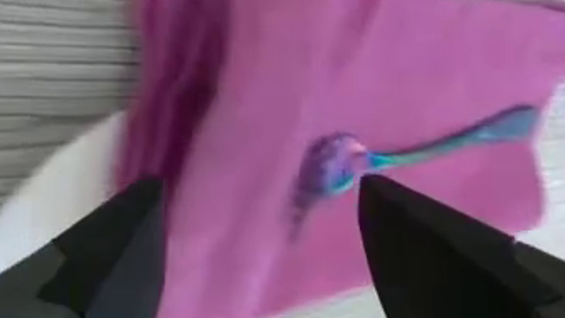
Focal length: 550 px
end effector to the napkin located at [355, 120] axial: 3 inches
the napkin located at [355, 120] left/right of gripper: Right
